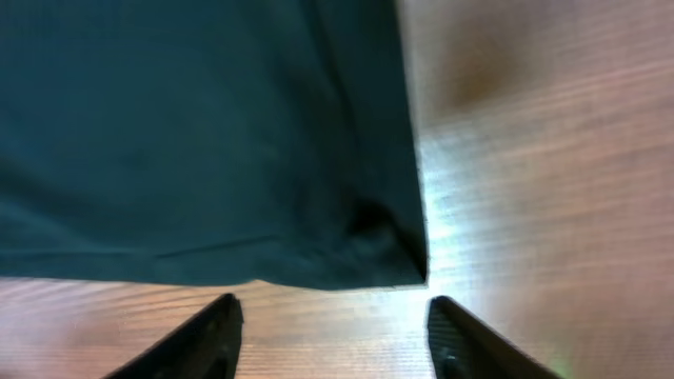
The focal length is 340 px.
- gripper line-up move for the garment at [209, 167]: Left: 5.7 centimetres and up: 1.5 centimetres
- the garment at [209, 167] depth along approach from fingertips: 7.2 centimetres
